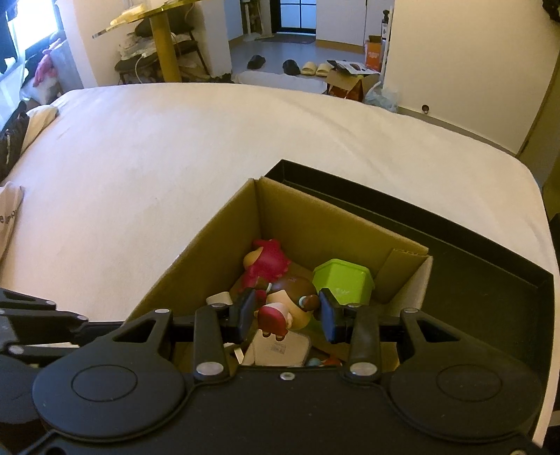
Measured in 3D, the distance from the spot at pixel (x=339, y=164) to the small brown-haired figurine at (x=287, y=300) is eleven inches.
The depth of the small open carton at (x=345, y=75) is forty-seven inches.
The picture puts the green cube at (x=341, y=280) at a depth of eight inches.
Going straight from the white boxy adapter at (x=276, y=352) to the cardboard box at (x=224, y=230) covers four inches.
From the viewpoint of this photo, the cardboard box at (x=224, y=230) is eight inches away.
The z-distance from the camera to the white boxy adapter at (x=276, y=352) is seven inches.
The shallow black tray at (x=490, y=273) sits ten inches from the camera.
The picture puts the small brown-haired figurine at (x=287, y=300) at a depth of five inches.
